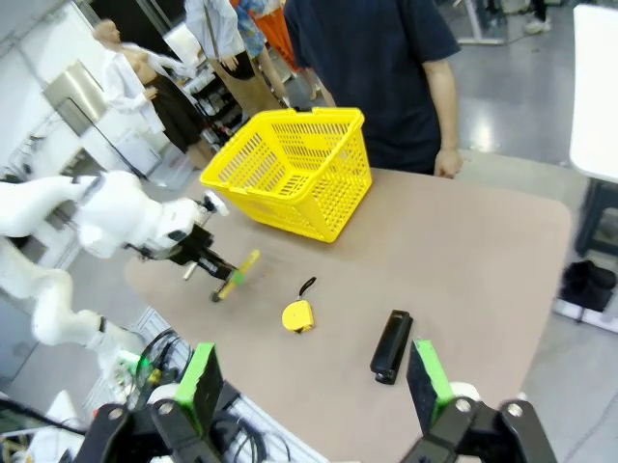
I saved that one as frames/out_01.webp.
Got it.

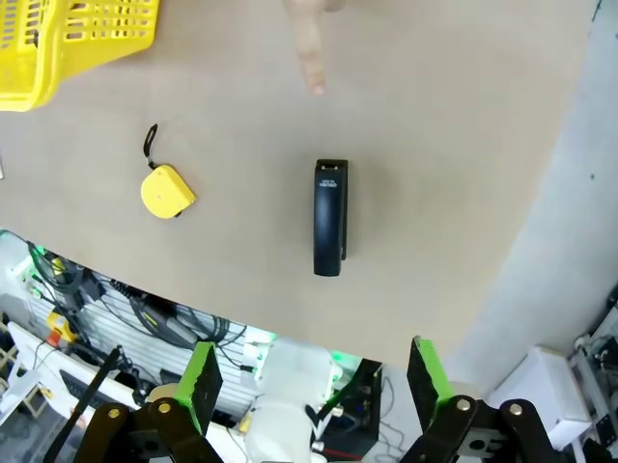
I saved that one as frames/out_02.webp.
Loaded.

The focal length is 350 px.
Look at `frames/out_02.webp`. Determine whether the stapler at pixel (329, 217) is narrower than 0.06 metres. Yes.
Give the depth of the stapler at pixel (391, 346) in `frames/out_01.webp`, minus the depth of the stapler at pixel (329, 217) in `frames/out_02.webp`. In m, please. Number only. 0.170
